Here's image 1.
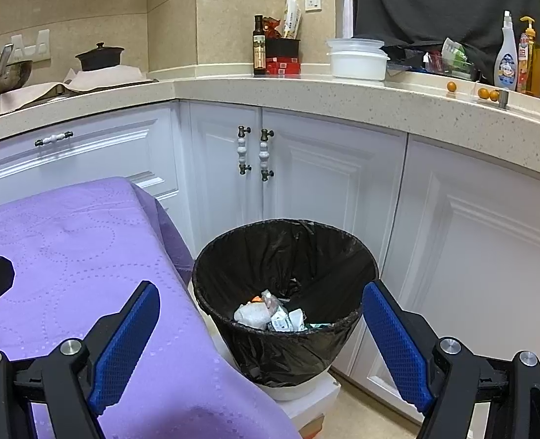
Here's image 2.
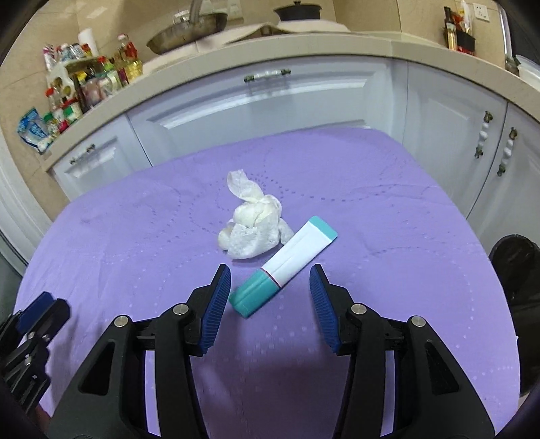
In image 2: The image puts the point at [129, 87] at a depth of 0.356 meters.
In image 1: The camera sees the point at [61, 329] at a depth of 0.220 meters.
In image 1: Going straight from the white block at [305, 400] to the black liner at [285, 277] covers 0.246 meters.
